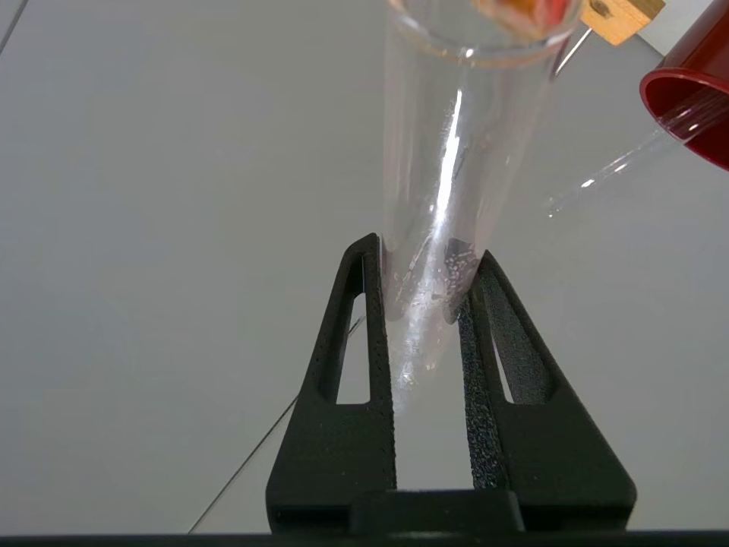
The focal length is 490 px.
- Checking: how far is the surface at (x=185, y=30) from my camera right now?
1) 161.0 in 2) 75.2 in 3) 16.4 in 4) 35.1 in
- 3
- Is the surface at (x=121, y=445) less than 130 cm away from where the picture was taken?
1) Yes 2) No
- 1
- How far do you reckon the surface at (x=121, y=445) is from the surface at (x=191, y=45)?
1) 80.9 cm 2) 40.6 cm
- 2
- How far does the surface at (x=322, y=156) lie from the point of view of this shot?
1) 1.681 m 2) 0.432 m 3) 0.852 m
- 2
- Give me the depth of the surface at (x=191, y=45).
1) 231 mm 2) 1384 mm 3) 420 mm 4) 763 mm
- 3
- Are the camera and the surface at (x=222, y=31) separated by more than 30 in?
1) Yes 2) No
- 2
